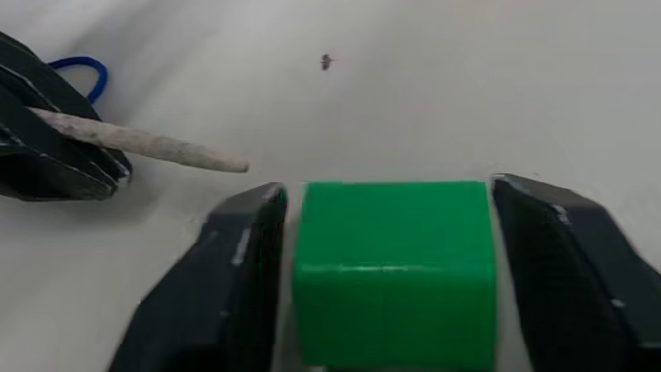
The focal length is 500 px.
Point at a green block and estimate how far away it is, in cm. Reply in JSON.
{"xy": [394, 279], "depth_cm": 7.2}
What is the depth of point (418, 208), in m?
0.080
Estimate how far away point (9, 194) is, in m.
0.098
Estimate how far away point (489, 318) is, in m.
0.077
